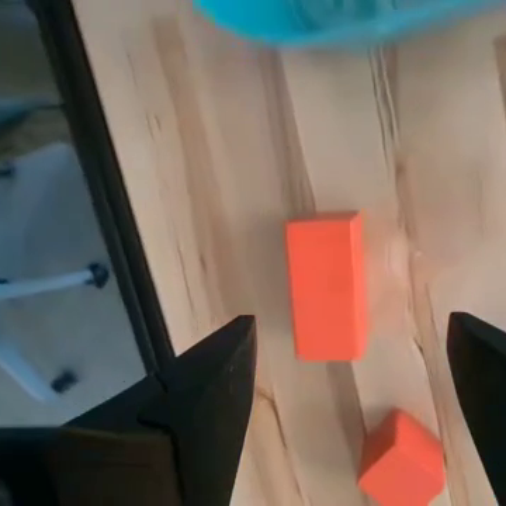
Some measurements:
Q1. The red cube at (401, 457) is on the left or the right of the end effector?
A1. right

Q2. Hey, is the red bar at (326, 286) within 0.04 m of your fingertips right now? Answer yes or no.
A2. no

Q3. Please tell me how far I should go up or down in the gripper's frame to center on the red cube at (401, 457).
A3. 9.8 cm down

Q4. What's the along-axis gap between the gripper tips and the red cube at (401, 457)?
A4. 6.0 cm

